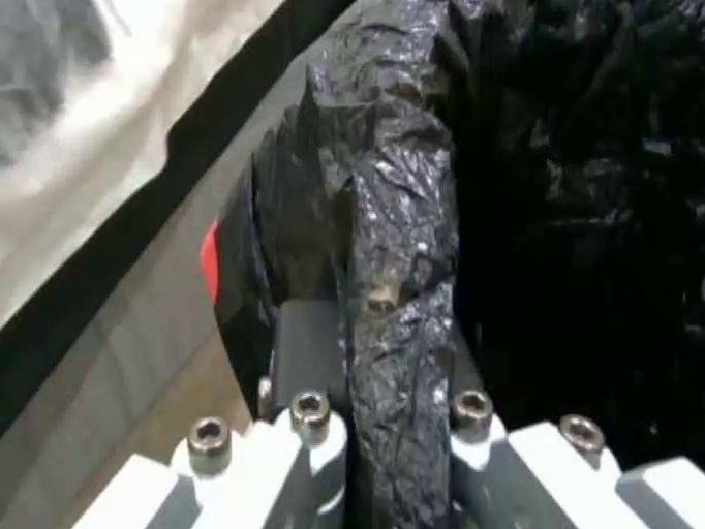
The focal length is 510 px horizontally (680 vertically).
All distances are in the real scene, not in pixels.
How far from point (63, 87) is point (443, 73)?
22.4cm

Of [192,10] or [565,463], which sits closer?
[565,463]

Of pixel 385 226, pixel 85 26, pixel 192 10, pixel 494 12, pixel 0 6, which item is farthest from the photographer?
pixel 192 10

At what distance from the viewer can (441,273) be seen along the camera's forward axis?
0.332 feet

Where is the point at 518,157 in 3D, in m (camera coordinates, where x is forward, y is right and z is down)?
(0.172, 0.054, -0.026)

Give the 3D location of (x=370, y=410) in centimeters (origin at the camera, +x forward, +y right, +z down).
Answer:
(9.0, 0.3, 2.0)

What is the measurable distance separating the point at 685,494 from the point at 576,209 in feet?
0.39

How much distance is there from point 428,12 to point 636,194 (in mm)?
103

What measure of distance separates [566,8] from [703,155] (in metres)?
0.07

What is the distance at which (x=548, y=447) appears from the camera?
83 millimetres

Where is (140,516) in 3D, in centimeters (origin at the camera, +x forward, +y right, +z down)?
(7.3, -3.2, 2.9)

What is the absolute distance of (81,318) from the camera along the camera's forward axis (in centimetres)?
39.7

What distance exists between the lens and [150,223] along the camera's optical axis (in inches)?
18.26

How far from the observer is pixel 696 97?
0.17m

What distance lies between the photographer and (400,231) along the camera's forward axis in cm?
10.3

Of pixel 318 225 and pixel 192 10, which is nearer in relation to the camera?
pixel 318 225

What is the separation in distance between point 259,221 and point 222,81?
0.42m

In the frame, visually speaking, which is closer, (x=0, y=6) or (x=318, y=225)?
(x=318, y=225)

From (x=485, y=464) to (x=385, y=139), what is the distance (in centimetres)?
5.4

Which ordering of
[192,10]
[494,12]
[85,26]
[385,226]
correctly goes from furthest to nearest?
[192,10]
[85,26]
[494,12]
[385,226]

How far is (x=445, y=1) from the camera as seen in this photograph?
5.23 inches

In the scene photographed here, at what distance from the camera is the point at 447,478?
8.8 centimetres

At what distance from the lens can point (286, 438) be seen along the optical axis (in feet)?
0.28
